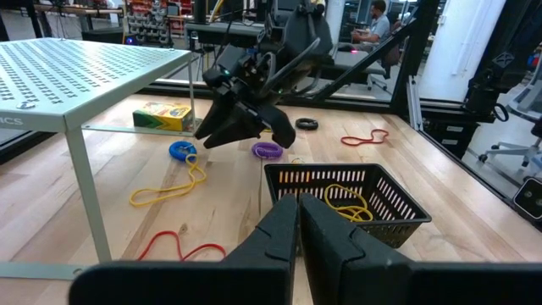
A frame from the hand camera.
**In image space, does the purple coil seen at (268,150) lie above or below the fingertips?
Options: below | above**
above

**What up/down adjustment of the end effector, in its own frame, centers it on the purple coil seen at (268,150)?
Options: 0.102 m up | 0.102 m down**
0.102 m down

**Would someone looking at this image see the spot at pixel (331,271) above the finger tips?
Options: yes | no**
no

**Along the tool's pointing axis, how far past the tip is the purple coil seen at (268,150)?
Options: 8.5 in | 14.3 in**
14.3 in

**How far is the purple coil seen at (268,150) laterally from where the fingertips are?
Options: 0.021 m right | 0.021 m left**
0.021 m left

